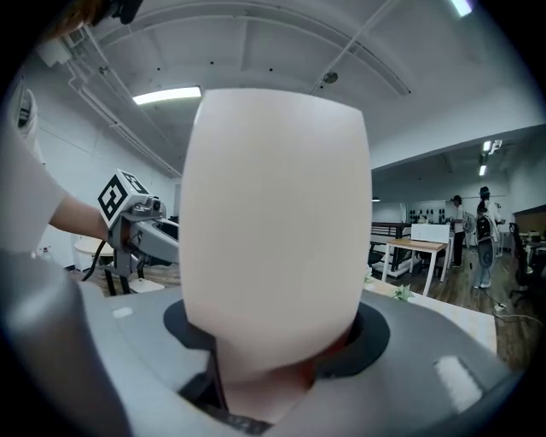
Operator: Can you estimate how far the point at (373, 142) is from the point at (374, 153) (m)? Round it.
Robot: 0.26 meters
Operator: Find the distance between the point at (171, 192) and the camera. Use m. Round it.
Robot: 4.54 meters
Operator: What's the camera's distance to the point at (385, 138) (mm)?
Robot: 1850 millimeters
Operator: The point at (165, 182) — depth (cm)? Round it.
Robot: 399 centimeters
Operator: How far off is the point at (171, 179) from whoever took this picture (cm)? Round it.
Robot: 446 centimeters
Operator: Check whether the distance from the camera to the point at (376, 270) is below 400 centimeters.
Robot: yep
